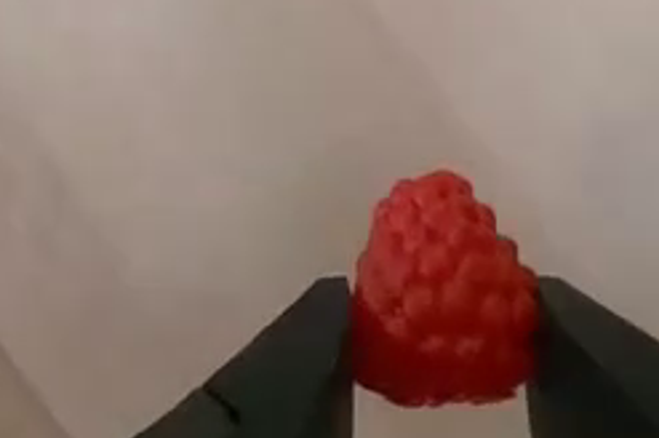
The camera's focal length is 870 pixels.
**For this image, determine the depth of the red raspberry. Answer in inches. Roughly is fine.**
Approximately 4 inches.

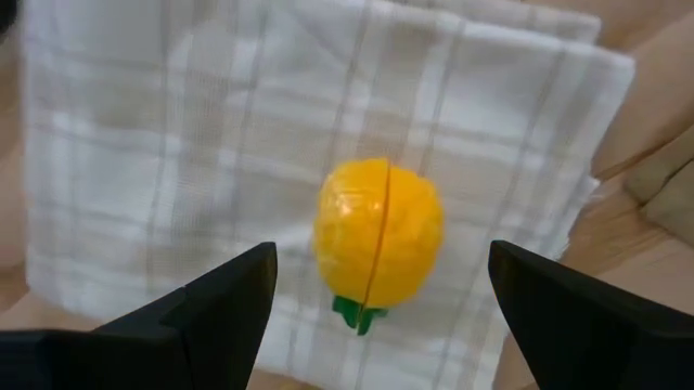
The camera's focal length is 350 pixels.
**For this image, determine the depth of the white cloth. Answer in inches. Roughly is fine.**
Approximately 6 inches.

